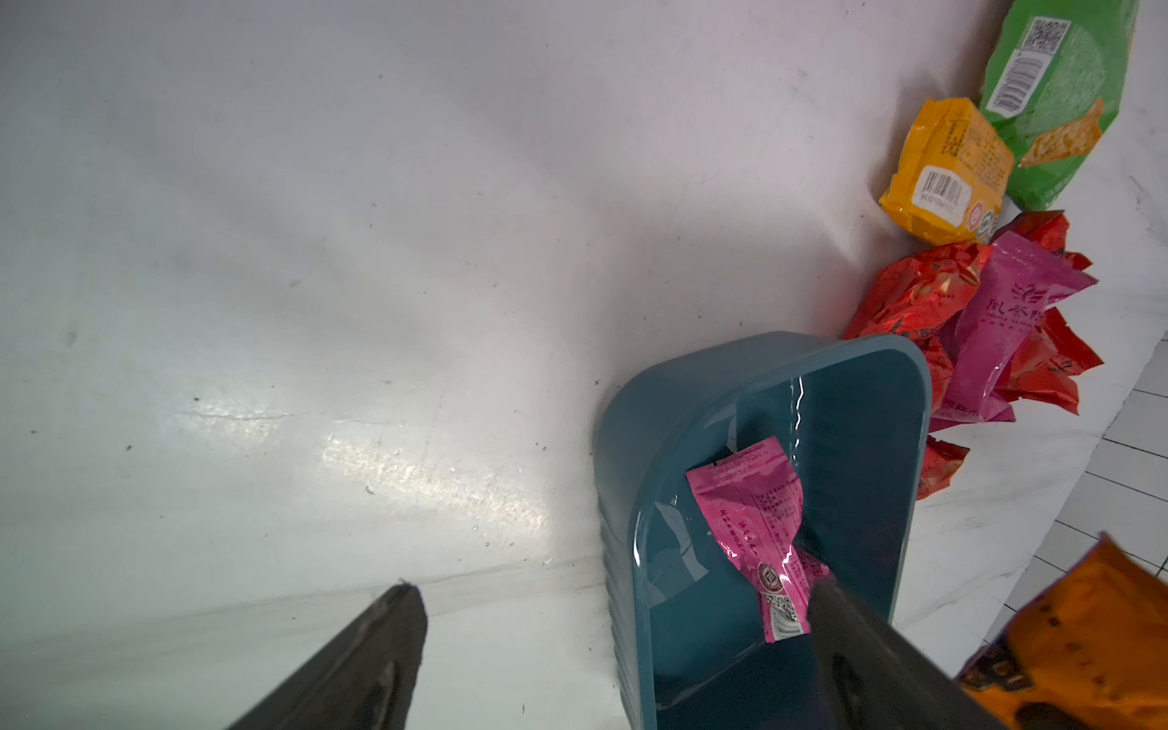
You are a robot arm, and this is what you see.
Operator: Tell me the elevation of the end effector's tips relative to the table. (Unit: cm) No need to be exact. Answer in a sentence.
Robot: The fingertips are 9 centimeters off the table.
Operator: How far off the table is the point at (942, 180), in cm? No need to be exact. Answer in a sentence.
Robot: Relative to the table, the height of the point at (942, 180) is 3 centimeters.
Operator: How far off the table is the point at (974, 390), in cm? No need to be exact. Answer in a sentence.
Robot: Measured up from the table, the point at (974, 390) is at 4 centimeters.
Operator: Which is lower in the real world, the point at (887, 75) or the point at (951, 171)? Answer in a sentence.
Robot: The one that's lower is the point at (887, 75).
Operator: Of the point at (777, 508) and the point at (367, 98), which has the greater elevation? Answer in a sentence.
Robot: Of the point at (777, 508) and the point at (367, 98), the point at (777, 508) is higher.
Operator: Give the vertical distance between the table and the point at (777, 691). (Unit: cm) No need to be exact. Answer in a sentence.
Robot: Measured up from the table, the point at (777, 691) is at 4 centimeters.
